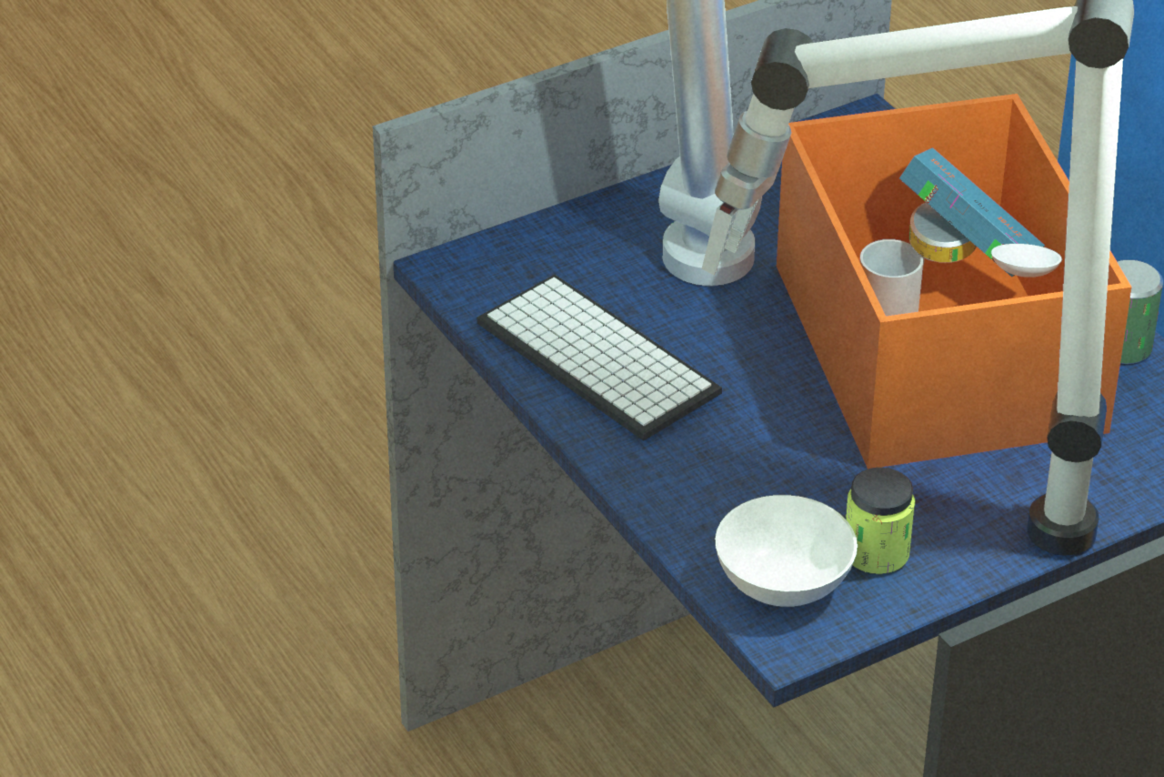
Prompt: Can you see whether the point at (1038, 120) or the point at (938, 277) is farther from the camera? Answer in JSON.
Response: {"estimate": "point at (1038, 120)"}

Prompt: From where this photo was taken, how far away is the can at pixel (937, 237)? Give it in metres. Answer in JSON.
Response: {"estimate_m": 3.71}

Prompt: The jar at pixel (881, 519) is how far from the camera? Give it in metres. Answer in JSON.
Response: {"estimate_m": 3.37}

Prompt: What's the range from the camera to the keyboard at pixel (599, 357)? Give it in metres. Answer in JSON.
Response: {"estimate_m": 3.70}

Prompt: Find the depth of the point at (1073, 771). Give it in metres. Answer in JSON.
Response: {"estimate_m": 3.13}

Prompt: how far apart the can at pixel (937, 237) and the keyboard at pixel (599, 357)
Give it in metres. Answer in JSON.
Response: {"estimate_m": 0.44}

